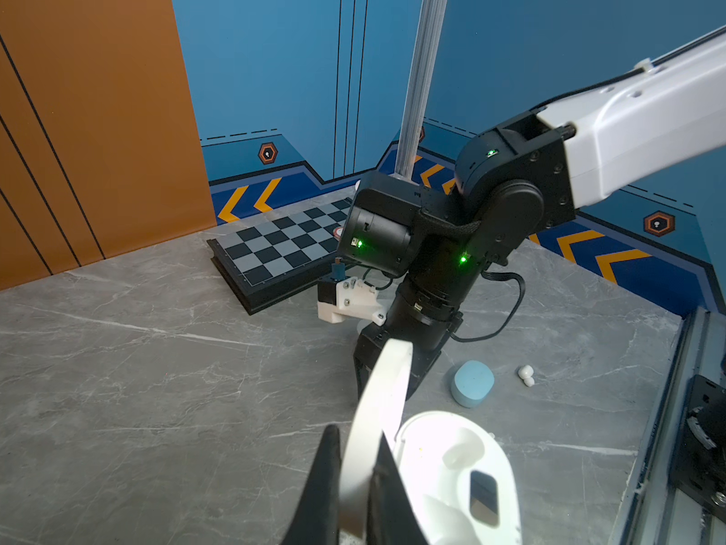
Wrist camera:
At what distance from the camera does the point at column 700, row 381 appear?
Estimated at 45.2 centimetres.

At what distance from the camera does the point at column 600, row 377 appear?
Estimated at 44.8 centimetres.

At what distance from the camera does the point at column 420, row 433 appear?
Estimated at 11.3 centimetres.

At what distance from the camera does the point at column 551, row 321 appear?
Estimated at 52.2 centimetres.

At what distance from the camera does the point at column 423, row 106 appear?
Estimated at 86.4 centimetres.

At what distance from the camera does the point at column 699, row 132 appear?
Estimated at 18.3 centimetres.

